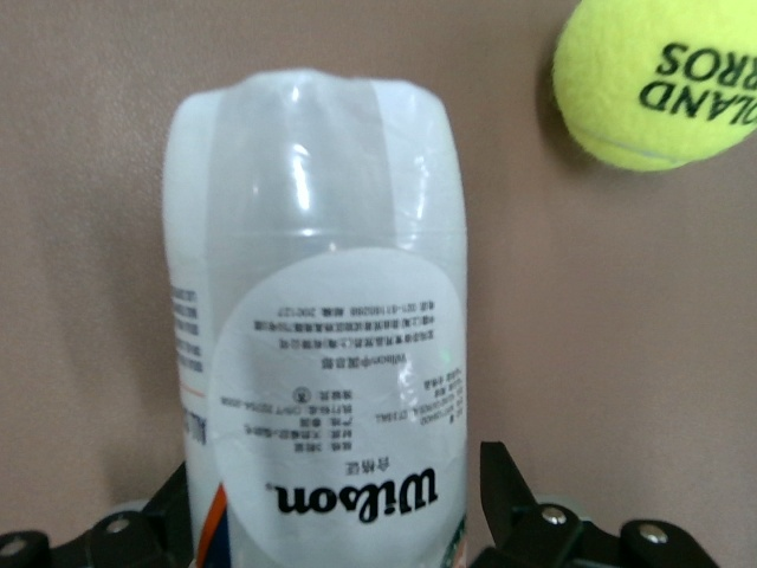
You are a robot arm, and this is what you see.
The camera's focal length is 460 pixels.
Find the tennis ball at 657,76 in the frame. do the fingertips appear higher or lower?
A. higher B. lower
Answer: B.
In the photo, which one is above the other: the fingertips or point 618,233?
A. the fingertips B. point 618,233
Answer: B.
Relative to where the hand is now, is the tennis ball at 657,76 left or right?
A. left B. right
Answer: B.
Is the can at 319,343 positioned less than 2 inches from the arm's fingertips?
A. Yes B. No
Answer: B.
